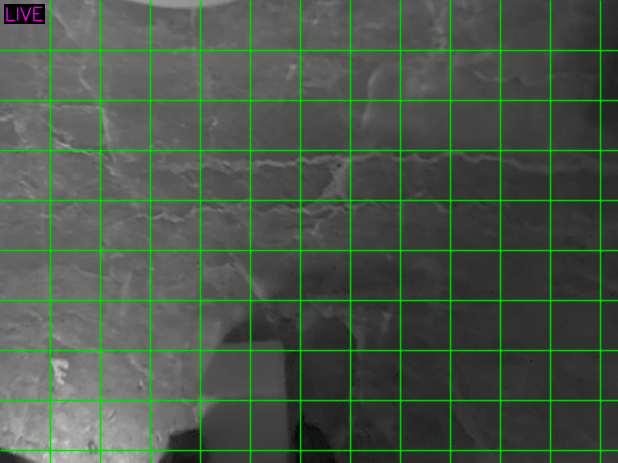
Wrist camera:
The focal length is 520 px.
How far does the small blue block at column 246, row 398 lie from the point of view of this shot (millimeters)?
90 mm

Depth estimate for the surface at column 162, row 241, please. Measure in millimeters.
115 mm

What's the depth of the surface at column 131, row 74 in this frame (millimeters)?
111 mm

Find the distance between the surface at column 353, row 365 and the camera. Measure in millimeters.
119 mm

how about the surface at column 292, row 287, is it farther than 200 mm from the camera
no

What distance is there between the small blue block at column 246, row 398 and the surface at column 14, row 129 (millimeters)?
78 mm

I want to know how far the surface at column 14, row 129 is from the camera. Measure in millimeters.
111 mm

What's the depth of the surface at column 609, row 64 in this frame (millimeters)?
115 mm

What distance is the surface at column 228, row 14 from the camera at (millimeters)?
111 mm

